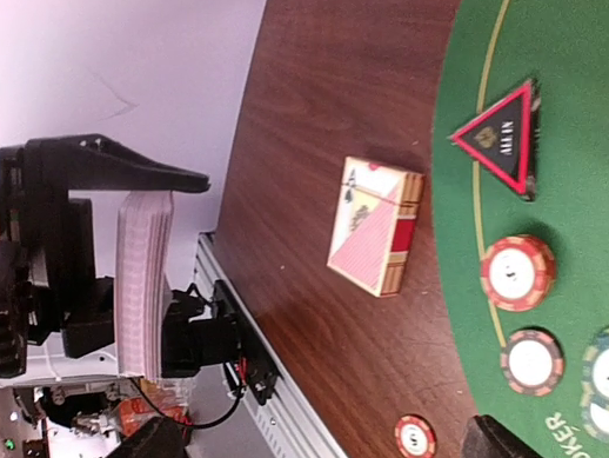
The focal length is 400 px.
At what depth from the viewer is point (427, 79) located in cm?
26.1

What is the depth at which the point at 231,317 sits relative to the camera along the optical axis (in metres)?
0.521

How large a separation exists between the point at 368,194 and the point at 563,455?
8.58 inches

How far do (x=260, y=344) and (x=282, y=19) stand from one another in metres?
0.398

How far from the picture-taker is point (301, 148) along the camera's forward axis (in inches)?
15.88

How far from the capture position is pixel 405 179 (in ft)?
0.848

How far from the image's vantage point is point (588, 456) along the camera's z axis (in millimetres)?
154

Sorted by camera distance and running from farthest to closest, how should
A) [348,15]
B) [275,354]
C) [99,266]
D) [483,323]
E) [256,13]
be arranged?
[99,266] → [256,13] → [275,354] → [348,15] → [483,323]

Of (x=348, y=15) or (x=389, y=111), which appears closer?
(x=389, y=111)

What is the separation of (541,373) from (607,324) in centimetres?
4.7

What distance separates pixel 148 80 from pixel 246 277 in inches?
12.11

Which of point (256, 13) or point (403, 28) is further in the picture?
point (256, 13)

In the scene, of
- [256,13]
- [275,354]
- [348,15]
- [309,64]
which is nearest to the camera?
[348,15]

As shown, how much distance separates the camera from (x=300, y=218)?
0.404m

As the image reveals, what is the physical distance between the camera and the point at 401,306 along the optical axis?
0.286 m

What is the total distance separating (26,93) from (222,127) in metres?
0.302

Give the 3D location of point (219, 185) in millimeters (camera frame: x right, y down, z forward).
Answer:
(-140, -71, 643)

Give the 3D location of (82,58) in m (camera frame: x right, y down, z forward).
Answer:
(-0.301, -0.230, 0.450)

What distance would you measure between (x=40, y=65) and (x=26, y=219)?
41.6 centimetres

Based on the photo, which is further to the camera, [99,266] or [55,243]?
[99,266]

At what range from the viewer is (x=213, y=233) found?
2.233ft

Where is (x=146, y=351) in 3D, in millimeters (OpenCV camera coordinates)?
(-56, 43, 128)

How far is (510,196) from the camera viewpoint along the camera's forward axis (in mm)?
208
